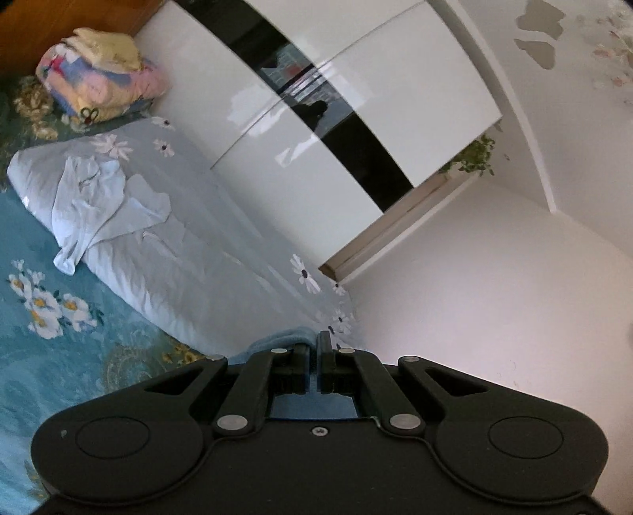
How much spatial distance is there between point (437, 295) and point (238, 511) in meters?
2.822

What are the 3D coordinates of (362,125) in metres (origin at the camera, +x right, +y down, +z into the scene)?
(0.266, -0.877, 1.712)

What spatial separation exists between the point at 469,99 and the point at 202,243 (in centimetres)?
194.1

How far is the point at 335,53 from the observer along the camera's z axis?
145.4 cm

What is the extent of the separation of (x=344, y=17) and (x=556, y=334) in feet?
8.245

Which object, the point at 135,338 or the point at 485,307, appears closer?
the point at 135,338

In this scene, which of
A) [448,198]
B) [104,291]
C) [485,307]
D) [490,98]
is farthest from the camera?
[448,198]

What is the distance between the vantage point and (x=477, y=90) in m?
1.616

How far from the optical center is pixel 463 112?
1.701 m

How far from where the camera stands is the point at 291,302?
1201 millimetres

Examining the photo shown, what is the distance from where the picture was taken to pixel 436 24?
1.364 m

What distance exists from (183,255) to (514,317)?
2.232 metres

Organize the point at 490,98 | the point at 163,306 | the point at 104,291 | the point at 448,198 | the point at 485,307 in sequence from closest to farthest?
the point at 104,291, the point at 163,306, the point at 490,98, the point at 485,307, the point at 448,198

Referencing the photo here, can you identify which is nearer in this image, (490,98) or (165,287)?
(165,287)

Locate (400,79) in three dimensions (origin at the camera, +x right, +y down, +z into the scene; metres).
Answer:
(0.505, -1.176, 1.569)

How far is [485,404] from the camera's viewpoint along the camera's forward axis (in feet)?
0.200

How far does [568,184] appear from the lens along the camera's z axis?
5.670 feet

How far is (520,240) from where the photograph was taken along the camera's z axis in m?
2.272

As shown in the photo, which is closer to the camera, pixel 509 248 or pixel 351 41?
pixel 351 41

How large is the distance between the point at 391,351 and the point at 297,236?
1391mm

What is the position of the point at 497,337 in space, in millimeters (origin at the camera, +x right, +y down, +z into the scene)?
(1336, 554, 1909)

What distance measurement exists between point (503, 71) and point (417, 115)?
82.8cm

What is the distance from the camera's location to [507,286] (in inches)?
83.30
